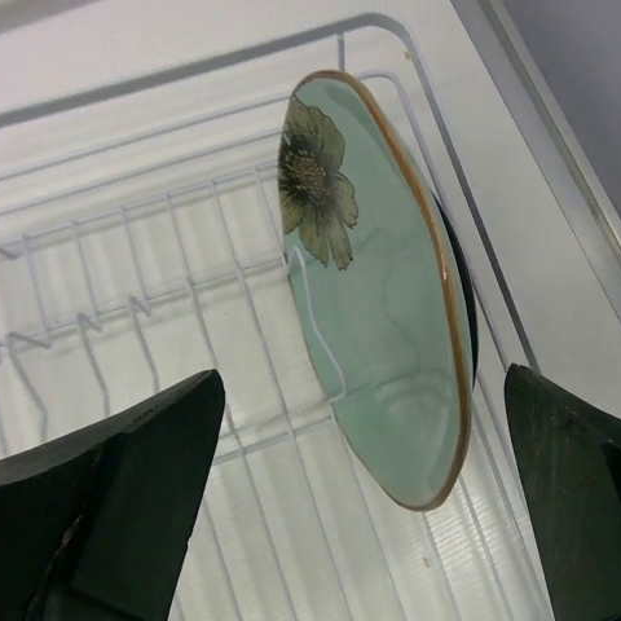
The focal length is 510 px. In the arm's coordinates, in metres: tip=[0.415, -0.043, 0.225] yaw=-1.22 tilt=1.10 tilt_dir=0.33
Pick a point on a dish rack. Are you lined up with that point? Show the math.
Dish rack: pixel (127, 264)
Where the gripper would land, going straight down: (364, 408)
Offset right in the picture ≈ -0.161 m
Offset up in the picture ≈ 0.096 m
Picture right, in the arm's axes = (cos(yaw), sin(yaw)) = (cos(-1.22), sin(-1.22)) = (0.344, -0.939)
Picture up, in the arm's axes = (-sin(yaw), cos(yaw)) = (0.939, 0.344)
Move = offset right * picture right + offset up * picture up = -0.161 * (0.344, -0.939) + 0.096 * (0.939, 0.344) = (0.035, 0.184) m
Goal = tip + move = (0.415, -0.043) + (0.035, 0.184) = (0.450, 0.141) m
Length of the move = sqrt(0.035^2 + 0.184^2) = 0.187 m
Lined up (within 0.02 m)? 0.187 >= 0.02, so no
